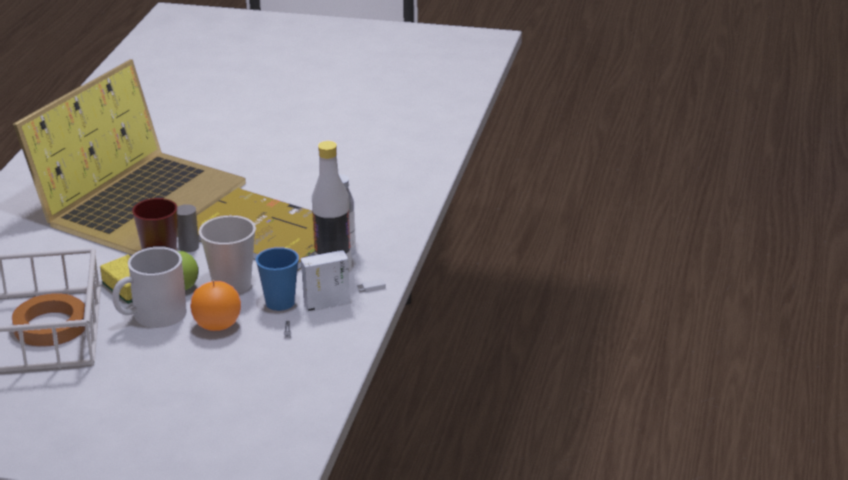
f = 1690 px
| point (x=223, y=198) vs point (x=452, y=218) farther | point (x=452, y=218) |
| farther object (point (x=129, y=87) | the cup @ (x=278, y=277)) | point (x=129, y=87) |
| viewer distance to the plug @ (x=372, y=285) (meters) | 2.7 |
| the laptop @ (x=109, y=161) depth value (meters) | 3.0 |
